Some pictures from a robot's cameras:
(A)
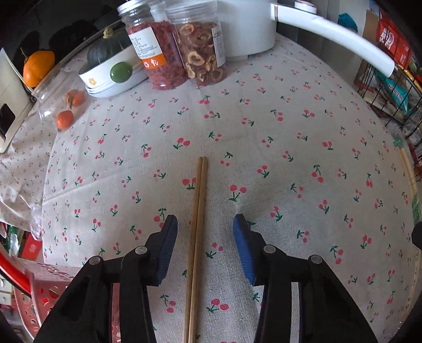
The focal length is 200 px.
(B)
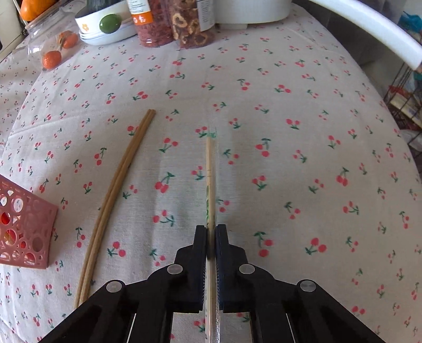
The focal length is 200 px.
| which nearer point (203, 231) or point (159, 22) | point (203, 231) |
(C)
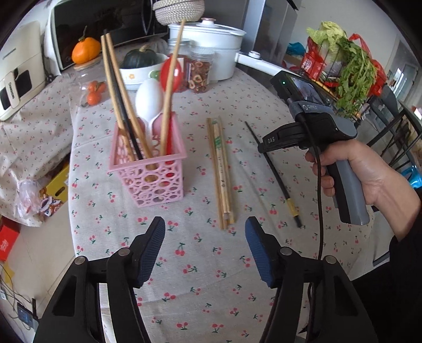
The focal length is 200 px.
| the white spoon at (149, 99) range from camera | 16.0 centimeters |
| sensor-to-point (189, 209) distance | 22.6 centimeters |
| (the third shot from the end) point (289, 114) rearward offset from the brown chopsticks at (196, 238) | 3.4 centimeters |
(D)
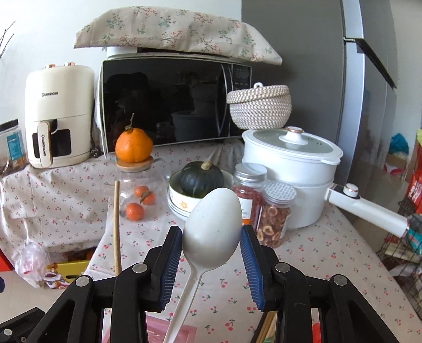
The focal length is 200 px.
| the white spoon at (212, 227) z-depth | 9.6 centimeters |
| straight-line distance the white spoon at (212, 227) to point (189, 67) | 50.3 centimeters |
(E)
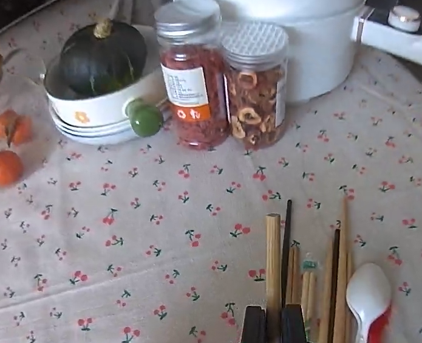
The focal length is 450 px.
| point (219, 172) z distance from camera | 37.2 centimeters |
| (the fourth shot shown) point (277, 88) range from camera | 41.0 centimeters |
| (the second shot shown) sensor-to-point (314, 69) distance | 19.5 centimeters |
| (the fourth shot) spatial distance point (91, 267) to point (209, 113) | 50.2 centimeters |
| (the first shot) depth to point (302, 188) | 12.5 centimeters |
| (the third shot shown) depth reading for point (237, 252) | 19.9 centimeters |
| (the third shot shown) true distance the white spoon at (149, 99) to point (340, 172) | 24.4 centimeters |
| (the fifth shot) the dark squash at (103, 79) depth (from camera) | 37.5 centimeters |
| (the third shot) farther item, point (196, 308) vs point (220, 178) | point (220, 178) |
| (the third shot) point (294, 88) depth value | 17.2 centimeters |
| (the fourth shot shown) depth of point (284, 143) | 39.4 centimeters |
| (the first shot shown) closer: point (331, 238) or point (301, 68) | point (331, 238) |
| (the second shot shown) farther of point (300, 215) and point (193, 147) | point (193, 147) |
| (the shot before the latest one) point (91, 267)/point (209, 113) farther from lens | point (209, 113) |
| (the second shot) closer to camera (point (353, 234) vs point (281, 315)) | point (281, 315) |
